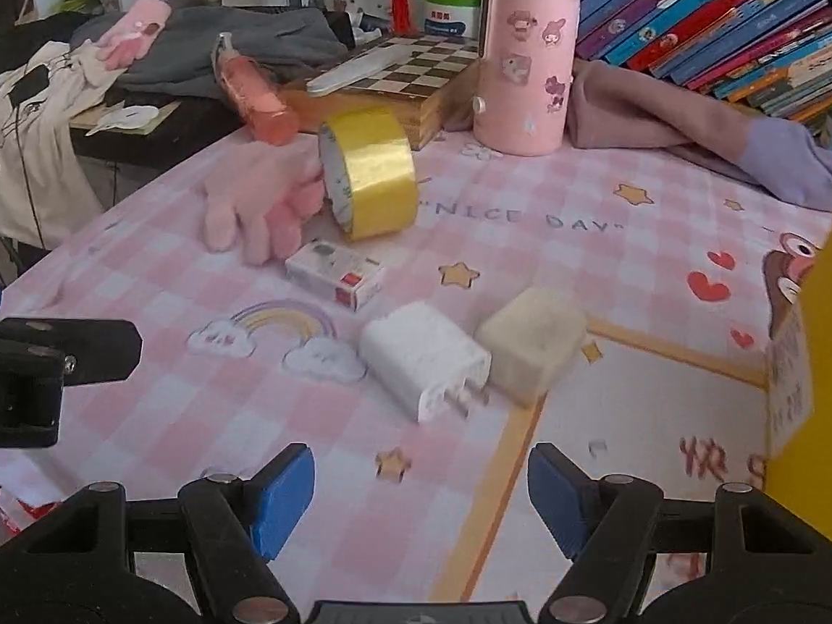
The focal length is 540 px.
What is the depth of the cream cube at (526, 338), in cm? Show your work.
True span ≈ 4.5 cm
Endpoints: (494, 312), (564, 370)
Span in the image = sqrt((564 - 494)^2 + (370 - 312)^2) = 91 px
Depth = focal length * true span / span in the image = 540 * 4.5 / 91 = 26.7 cm
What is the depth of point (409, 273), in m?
0.34
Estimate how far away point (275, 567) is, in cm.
19.8
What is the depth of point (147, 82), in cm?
55.0
